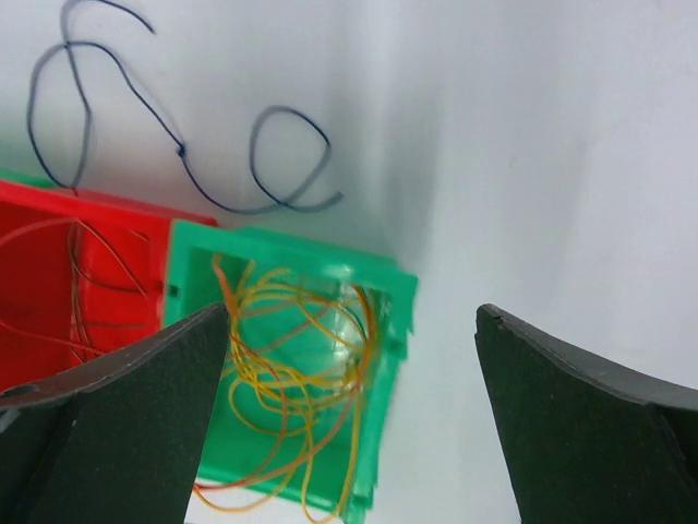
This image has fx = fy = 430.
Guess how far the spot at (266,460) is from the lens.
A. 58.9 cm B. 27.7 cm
B

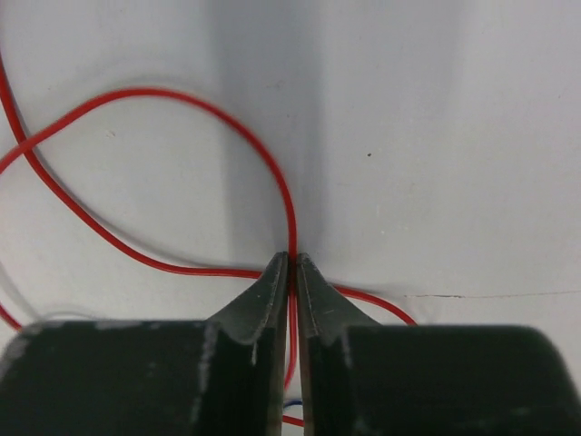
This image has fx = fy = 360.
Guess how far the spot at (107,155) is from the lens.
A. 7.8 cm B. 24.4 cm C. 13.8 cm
C

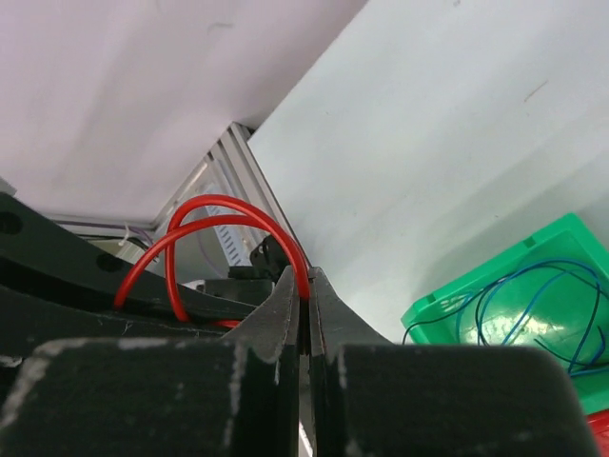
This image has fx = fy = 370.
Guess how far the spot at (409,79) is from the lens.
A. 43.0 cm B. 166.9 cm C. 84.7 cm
A

